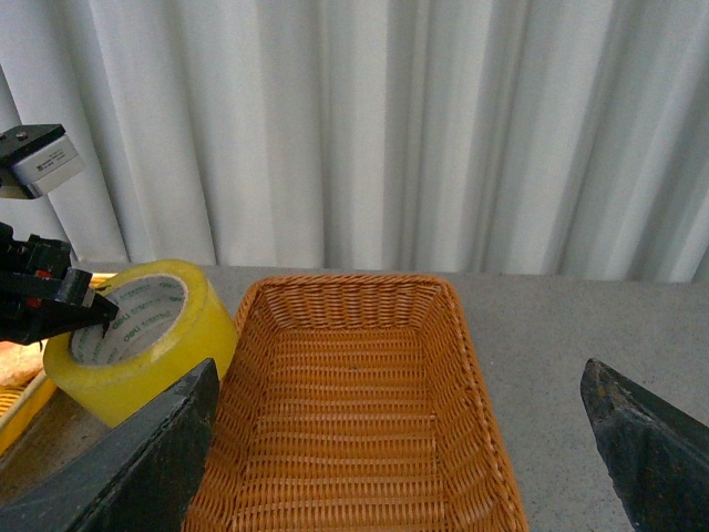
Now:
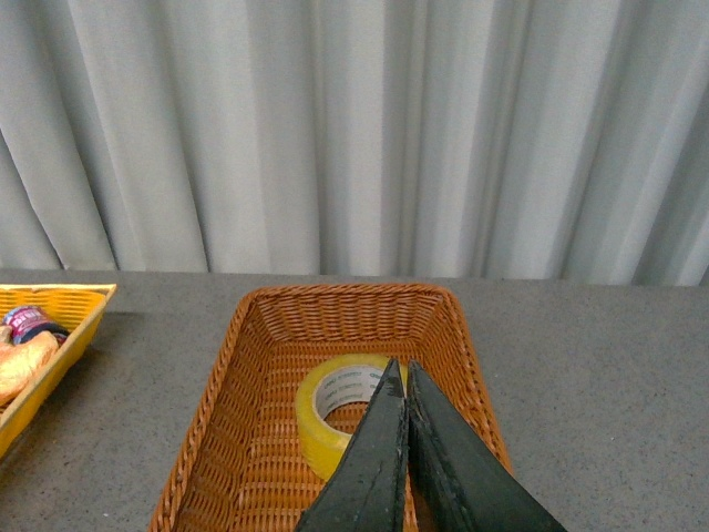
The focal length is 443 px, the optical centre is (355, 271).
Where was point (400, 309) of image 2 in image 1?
[400, 299]
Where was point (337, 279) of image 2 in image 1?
[340, 272]
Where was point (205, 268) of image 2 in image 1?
[213, 261]
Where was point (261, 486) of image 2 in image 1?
[267, 458]
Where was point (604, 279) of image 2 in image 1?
[599, 275]
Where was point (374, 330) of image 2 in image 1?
[376, 319]
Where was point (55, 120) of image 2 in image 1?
[74, 117]
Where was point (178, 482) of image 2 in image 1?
hidden
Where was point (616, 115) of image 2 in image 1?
[610, 116]
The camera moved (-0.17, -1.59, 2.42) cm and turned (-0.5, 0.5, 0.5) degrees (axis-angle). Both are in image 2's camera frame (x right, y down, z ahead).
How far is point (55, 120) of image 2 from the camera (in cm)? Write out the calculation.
Match in image 1: (74, 117)
Lens distortion: small
With the camera's turn undone = (74, 117) rotated by (0.5, -0.5, -0.5) degrees = (66, 114)
Parallax in x = 66 - 55 = 11 px
Pixels from centre = 66 - 355 = -289 px
Depth = (focal length × move right - pixels from centre × move ahead) / parallax = (443 × (-0.17) - (-289) × 2.42) / 11 = (-75.31 - (-699.38)) / 11 = 624.07 / 11 = 56.7 cm
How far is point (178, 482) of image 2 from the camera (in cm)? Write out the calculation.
Match in image 1: hidden, so can't triangulate
Estimated depth ≈ 30.7 cm
